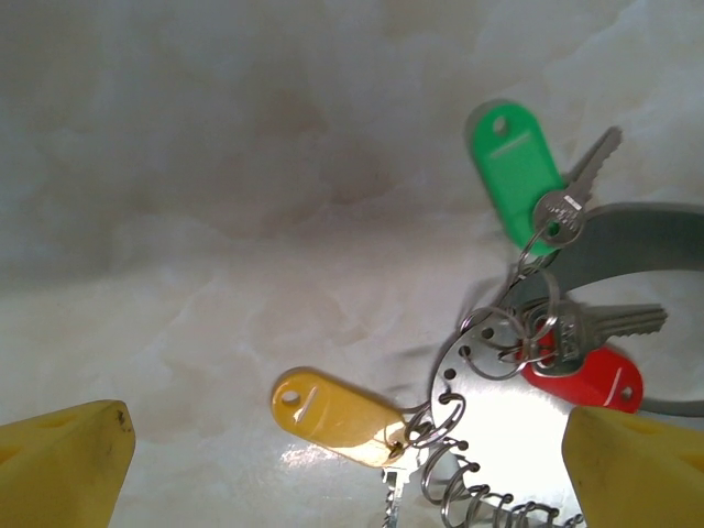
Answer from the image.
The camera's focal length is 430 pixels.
(1) To keep a tool well away from the yellow-tagged key near (323, 411), on which side of the green-tagged key near (509, 151) should it wait, right or left in the image?
Options: left | right
Solution: right
(2) If the red-tagged key near (609, 382) were pushed directly toward the centre of the photo, which way would it move in the image, left or right?
Options: right | left
Solution: left
(3) Would the test x > width / 2 evaluate to true for the green-tagged key near (509, 151)?
Options: yes | no
Solution: yes
(4) If you tore the picture into two strips with a vertical tear separating the red-tagged key near (609, 382) from the yellow-tagged key near (323, 411), which strip would the red-tagged key near (609, 382) be on, the right or left strip?
Options: right | left
Solution: right
